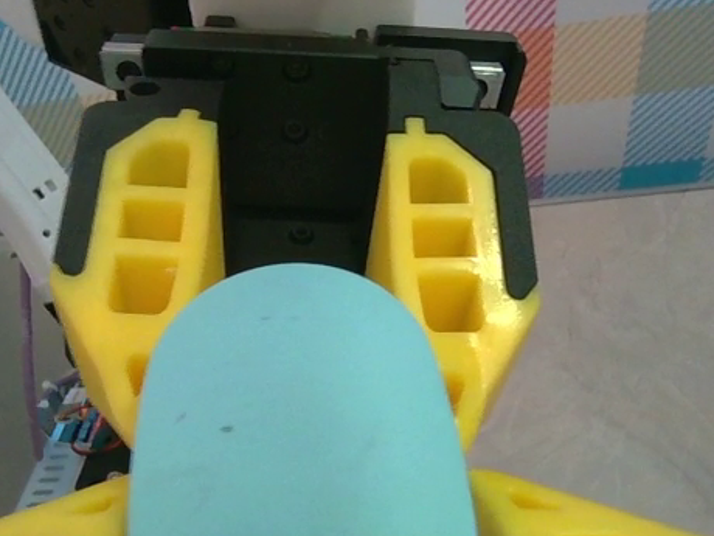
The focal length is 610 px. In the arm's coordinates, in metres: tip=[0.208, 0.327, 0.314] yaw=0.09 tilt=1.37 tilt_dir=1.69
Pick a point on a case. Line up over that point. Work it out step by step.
Case: at (303, 460)
Spot straight below the gripper: (313, 505)
Gap right in the image: about 0.002 m
Gap up in the image: about -0.010 m (measured in the arm's xy plane; from this camera angle, the point appears above the landing spot)
Image right, in the arm's axes = (cos(yaw), sin(yaw)) = (cos(0.09), sin(0.09)) = (0.996, 0.090)
Image up, in the arm's axes = (-sin(yaw), cos(yaw)) = (-0.090, 0.996)
Move = gap right * image right + gap up * image up = 0.002 * (0.996, 0.090) + (-0.010) * (-0.090, 0.996) = (0.003, -0.010) m
Target = tip + move = (0.208, 0.327) + (0.003, -0.010) = (0.211, 0.317) m
Length of the move = sqrt(0.003^2 + (-0.010)^2) = 0.010 m
Lined up to begin with (within 0.02 m)? 0.010 < 0.02, so yes
